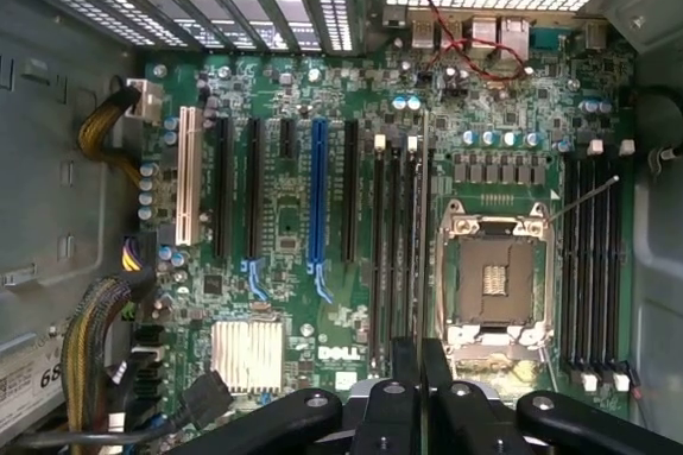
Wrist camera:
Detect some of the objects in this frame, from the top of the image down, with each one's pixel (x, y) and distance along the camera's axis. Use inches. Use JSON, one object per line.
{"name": "yellow black cable bundle", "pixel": [93, 132], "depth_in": 9.2}
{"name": "green computer motherboard", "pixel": [328, 184], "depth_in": 12.0}
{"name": "yellow black cable bundle", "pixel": [84, 375], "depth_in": 8.7}
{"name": "black cable connector", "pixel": [207, 398], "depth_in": 9.9}

